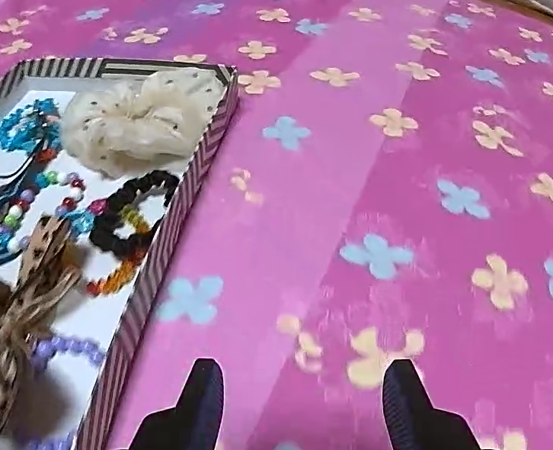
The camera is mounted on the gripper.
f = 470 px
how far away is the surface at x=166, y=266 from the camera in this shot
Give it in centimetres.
27.1 cm
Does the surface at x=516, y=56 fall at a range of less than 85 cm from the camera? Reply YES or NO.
YES
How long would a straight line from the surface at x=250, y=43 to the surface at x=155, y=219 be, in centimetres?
26.1 cm
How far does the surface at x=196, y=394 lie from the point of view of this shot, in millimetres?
100 mm
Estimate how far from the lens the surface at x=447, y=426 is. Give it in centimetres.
8.8 cm
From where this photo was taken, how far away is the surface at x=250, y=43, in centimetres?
47.0 cm
